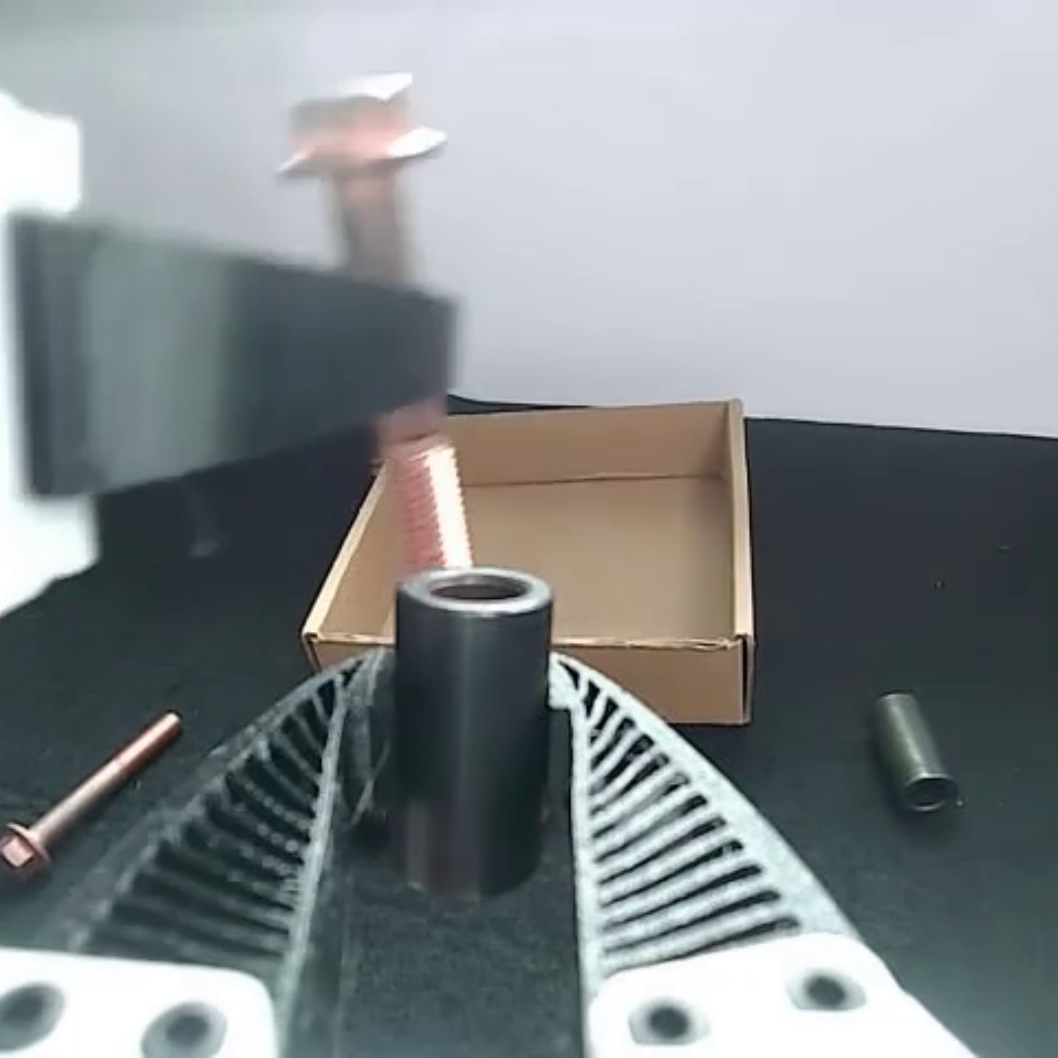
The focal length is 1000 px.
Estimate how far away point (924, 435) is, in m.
0.488
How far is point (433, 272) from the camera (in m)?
0.550
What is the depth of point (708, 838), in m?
0.095
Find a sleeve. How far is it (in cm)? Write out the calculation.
Pixel: (468, 772)
Edge pixels: (460, 898), (479, 568)
Apparent size = sqrt((479 - 460)^2 + (898 - 568)^2) = 331 px
Actual size ≈ 4.0 cm
Depth = focal length * actual size / apparent size = 1000 * 4.0 / 331 = 12.1 cm
